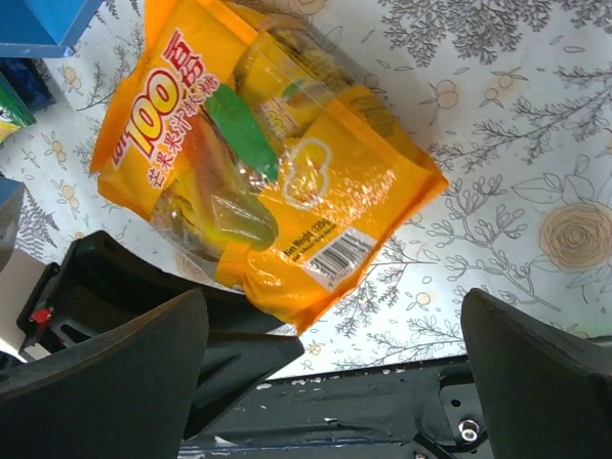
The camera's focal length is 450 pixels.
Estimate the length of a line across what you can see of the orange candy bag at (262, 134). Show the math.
Physical size ≈ 13.0 cm
Edges: (179, 246), (325, 52)
Apparent size = √((325 − 179)² + (246 − 52)²) = 243 px
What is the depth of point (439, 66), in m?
0.235
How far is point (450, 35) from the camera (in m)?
0.228
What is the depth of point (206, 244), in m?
0.240
